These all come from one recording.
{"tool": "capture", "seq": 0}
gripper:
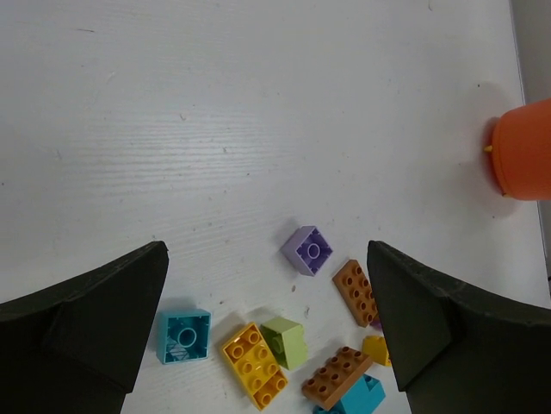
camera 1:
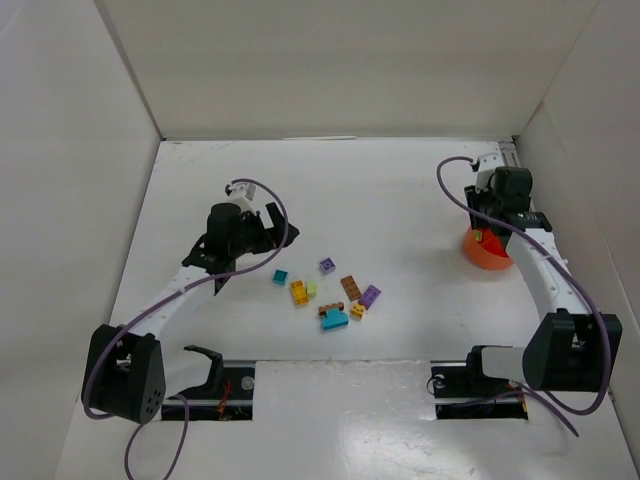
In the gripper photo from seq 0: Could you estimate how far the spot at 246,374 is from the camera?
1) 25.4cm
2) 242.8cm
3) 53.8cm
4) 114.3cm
1)
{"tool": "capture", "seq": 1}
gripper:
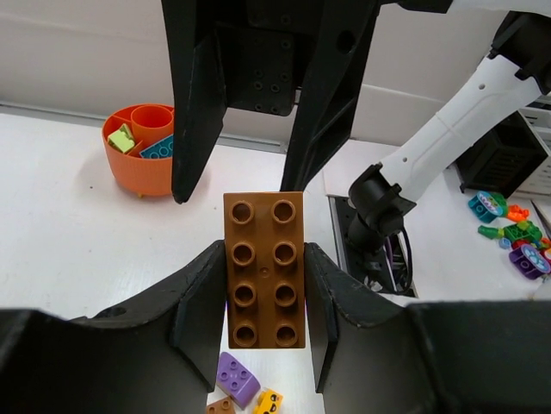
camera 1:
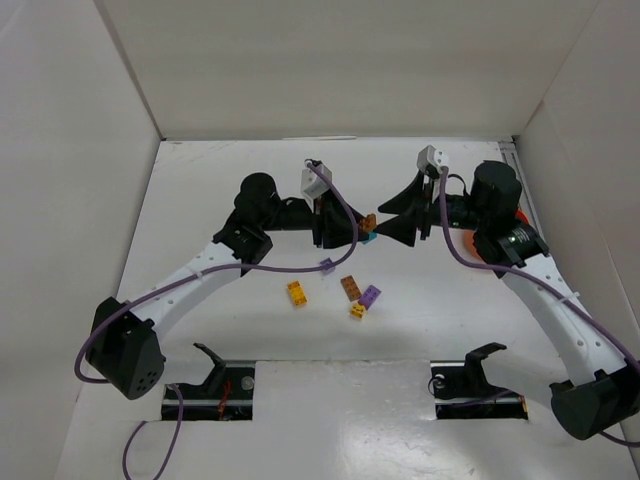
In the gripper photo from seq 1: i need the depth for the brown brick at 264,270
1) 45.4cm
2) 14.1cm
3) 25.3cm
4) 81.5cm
2)
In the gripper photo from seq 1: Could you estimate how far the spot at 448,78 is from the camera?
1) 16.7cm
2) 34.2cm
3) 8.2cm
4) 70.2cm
4)
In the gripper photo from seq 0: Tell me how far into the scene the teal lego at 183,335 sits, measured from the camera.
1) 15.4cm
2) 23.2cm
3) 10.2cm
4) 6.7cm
2)
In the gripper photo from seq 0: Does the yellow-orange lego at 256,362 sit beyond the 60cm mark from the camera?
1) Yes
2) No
2)
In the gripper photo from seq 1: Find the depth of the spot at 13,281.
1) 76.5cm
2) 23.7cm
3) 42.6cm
3)
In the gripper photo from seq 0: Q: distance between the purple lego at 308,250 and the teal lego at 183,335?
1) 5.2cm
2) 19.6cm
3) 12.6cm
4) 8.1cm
3)
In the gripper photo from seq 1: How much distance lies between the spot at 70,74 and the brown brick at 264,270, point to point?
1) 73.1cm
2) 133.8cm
1)
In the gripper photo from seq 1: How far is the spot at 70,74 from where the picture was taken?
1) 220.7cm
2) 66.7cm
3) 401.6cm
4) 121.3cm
2)
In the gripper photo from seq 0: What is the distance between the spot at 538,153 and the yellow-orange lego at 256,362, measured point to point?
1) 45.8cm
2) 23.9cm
1)
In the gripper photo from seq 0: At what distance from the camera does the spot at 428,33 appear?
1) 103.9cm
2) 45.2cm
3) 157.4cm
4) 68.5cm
2)
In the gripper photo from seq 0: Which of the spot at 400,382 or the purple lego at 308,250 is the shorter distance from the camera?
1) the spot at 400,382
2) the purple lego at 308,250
1)
